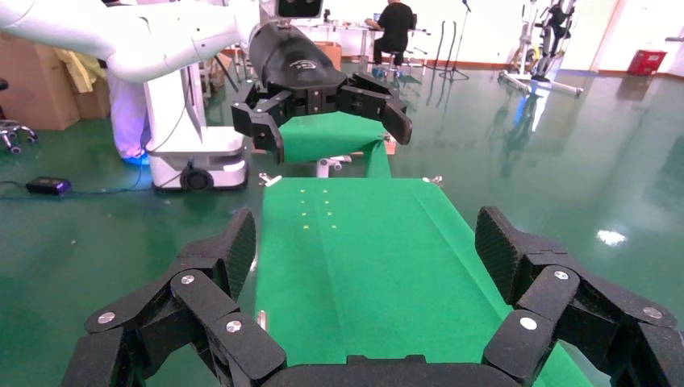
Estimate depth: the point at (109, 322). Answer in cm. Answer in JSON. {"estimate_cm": 8.5}
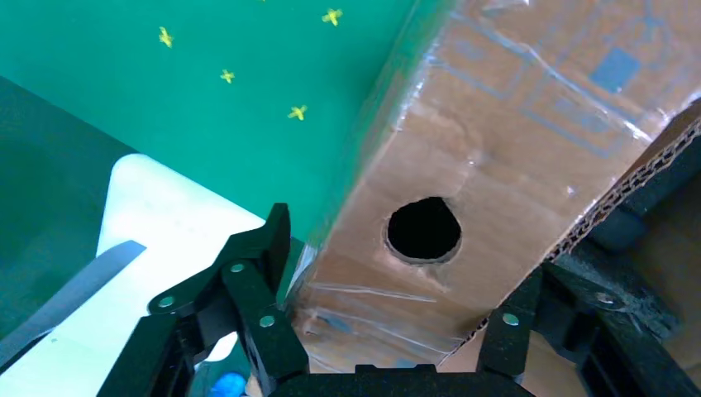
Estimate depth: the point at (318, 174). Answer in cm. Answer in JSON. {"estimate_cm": 36.7}
